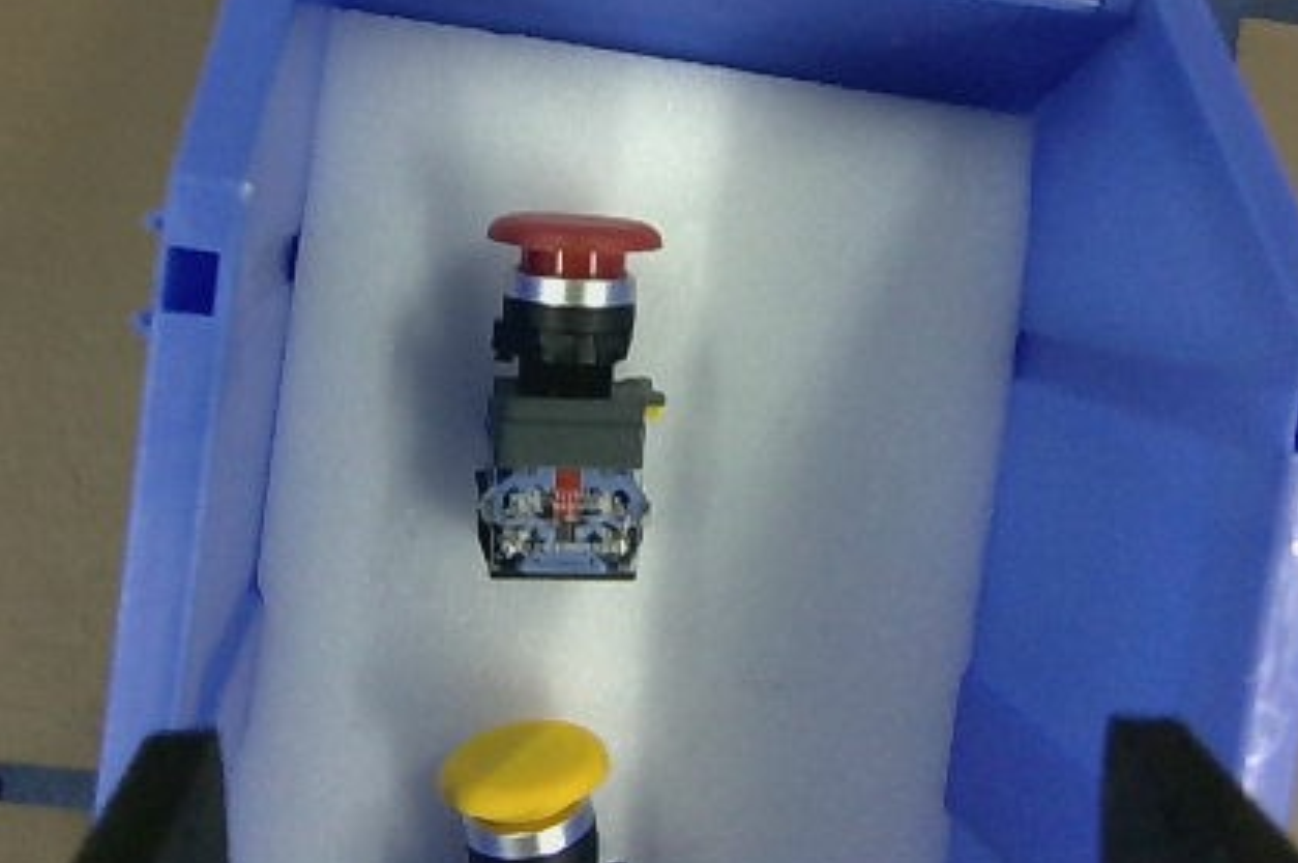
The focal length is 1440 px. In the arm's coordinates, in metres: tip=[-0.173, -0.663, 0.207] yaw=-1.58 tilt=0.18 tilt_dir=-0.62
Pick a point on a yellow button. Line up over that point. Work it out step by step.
Yellow button: at (520, 777)
Where the gripper would land: (536, 531)
Gap right in the picture: about -0.005 m
Gap up in the picture: about -0.053 m
Picture right, in the arm's axes = (cos(yaw), sin(yaw)) = (cos(-1.58), sin(-1.58)) = (-0.009, -1.000)
Picture up, in the arm's axes = (-sin(yaw), cos(yaw)) = (1.000, -0.009)
Move = gap right * picture right + gap up * picture up = -0.005 * (-0.009, -1.000) + (-0.053) * (1.000, -0.009) = (-0.053, 0.005) m
Target = tip + move = (-0.173, -0.663) + (-0.053, 0.005) = (-0.226, -0.658) m
Distance to move = sqrt((-0.053)^2 + 0.005^2) = 0.053 m
Lined up before moving (within 0.02 m)? 0.053 >= 0.02, so no
